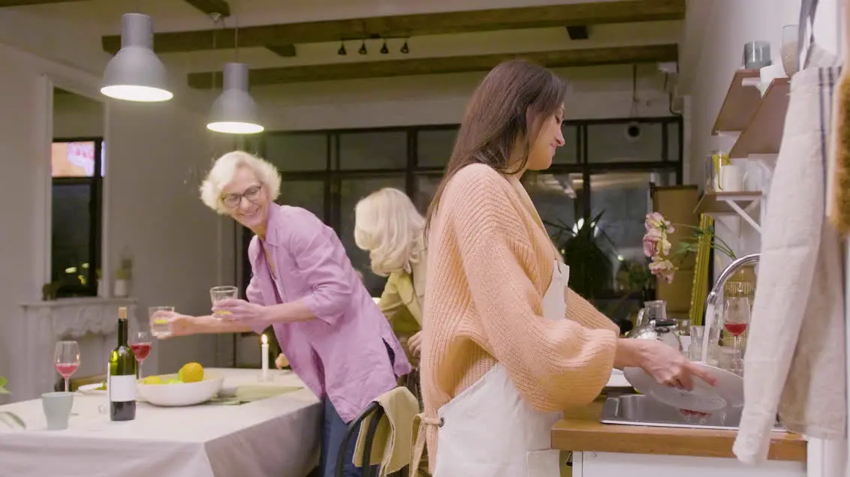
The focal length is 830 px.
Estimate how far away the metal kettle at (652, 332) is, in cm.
241.4
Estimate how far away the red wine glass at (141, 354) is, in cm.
262.7
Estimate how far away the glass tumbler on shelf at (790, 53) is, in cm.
183.5
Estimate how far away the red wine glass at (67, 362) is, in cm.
248.0
